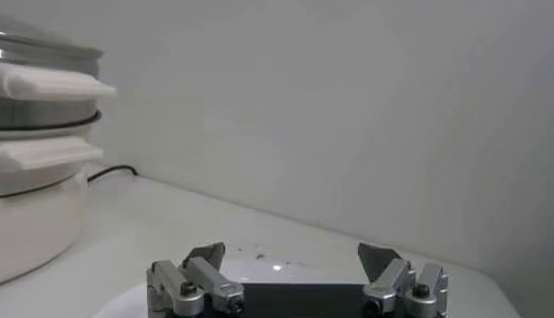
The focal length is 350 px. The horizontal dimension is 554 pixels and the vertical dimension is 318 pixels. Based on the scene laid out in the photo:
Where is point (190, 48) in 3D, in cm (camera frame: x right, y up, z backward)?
(-14.8, 18.8, -60.3)

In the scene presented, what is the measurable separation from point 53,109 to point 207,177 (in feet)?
1.136

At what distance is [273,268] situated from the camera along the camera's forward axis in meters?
0.405

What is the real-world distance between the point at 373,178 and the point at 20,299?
0.470 m

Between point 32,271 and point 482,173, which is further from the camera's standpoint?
point 482,173

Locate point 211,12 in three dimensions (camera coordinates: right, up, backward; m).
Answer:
(-0.108, 0.242, -0.582)

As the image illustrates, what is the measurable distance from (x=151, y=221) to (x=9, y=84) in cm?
28.8

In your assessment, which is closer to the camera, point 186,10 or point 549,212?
point 549,212

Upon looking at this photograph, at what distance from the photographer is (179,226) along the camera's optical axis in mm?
502

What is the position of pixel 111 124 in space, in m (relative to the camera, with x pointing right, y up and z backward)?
(-0.316, 0.065, -0.671)

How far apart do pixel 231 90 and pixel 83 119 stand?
28.2cm

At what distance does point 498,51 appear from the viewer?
48.7 centimetres

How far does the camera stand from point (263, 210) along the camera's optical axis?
62.2 cm

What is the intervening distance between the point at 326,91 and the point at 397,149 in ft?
0.467

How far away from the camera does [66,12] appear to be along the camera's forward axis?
65.4cm

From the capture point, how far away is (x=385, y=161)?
553mm

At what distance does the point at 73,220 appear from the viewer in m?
0.371

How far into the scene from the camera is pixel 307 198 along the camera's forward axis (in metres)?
0.598

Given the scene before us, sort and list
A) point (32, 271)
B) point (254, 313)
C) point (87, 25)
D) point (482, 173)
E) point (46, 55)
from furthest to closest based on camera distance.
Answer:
point (87, 25)
point (482, 173)
point (32, 271)
point (46, 55)
point (254, 313)

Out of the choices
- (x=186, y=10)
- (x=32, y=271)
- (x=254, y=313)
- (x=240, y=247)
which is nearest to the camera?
(x=254, y=313)

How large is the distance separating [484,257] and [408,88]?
0.290 metres

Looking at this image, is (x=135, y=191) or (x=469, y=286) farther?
(x=135, y=191)

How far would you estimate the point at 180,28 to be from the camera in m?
0.601
